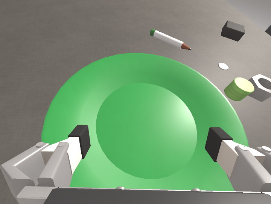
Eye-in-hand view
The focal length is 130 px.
Is the coin near x=223, y=66 or is the cylinder near x=239, y=89 the farther one from the camera? Answer in a sentence. The coin is the farther one.
Is the marker near x=169, y=39 or is point x=130, y=62 the farther one from the camera? Answer in a sentence. The marker near x=169, y=39 is the farther one.
Is the plate near x=143, y=124 or is the block near x=233, y=31 the farther one from the camera? Answer in a sentence. The block is the farther one.
Is the nut near x=259, y=89 or is point x=153, y=19 the farther one from the camera? Answer in a sentence. Point x=153, y=19 is the farther one.
Is point x=188, y=3 or is point x=97, y=61 the farther one from the camera? Answer in a sentence. Point x=188, y=3 is the farther one.
